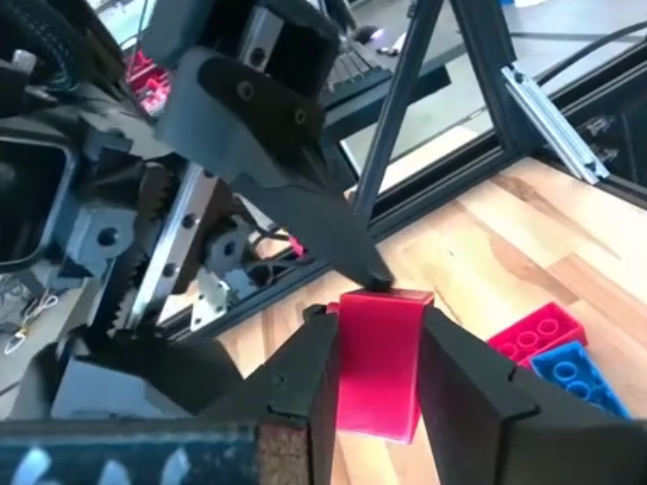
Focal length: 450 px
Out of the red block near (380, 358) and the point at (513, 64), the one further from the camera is the point at (513, 64).
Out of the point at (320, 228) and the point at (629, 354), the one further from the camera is the point at (629, 354).
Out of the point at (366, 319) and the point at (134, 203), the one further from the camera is the point at (134, 203).
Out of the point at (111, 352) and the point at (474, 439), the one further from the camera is the point at (111, 352).
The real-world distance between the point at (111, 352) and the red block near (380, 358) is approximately 3.9in.
